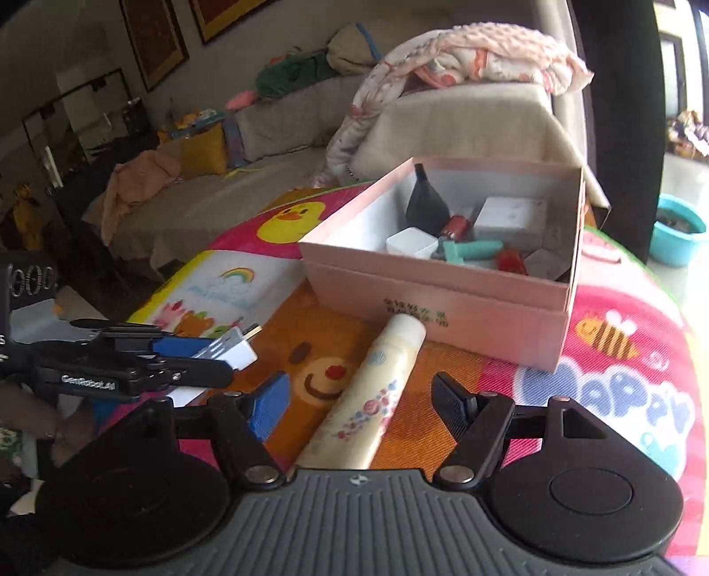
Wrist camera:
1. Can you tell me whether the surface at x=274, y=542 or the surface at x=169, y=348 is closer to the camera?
surface at x=274, y=542
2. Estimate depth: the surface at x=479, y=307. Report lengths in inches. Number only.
7.2
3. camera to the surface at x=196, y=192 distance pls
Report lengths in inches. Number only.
50.1
